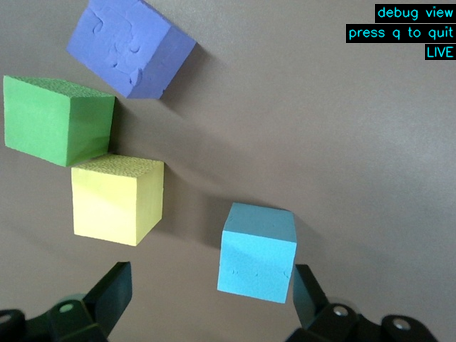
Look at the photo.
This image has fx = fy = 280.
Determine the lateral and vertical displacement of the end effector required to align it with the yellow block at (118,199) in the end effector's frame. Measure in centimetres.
left 8.3 cm / up 3.5 cm

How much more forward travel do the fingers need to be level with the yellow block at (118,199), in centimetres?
about 7.0 cm

